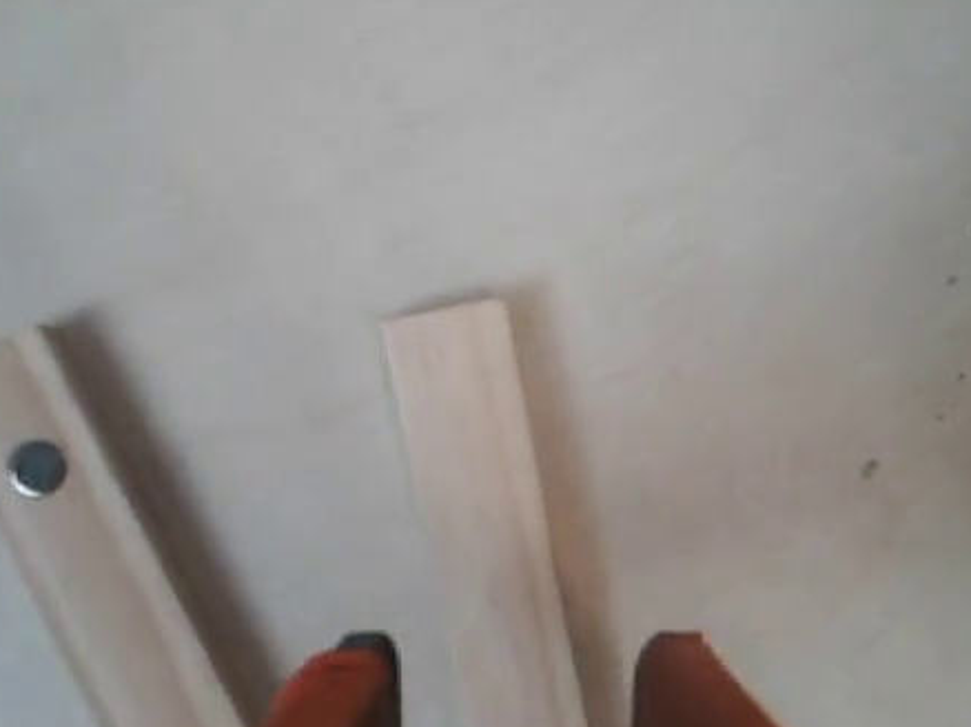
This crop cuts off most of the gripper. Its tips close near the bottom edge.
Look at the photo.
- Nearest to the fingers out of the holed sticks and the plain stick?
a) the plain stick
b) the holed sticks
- a
